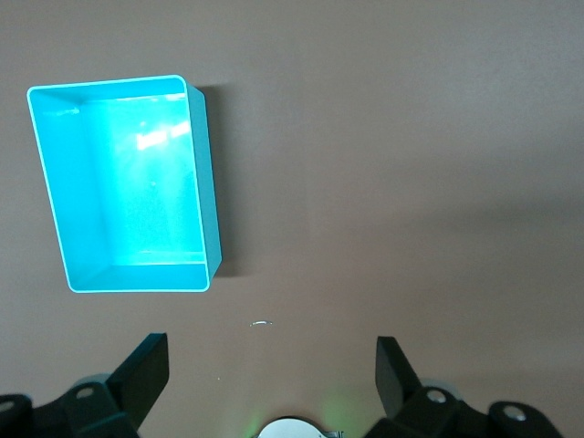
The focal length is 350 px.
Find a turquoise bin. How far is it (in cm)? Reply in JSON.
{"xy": [122, 143], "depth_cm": 61.4}
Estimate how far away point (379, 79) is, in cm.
55.2
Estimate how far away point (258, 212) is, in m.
0.620
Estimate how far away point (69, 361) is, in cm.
73.3
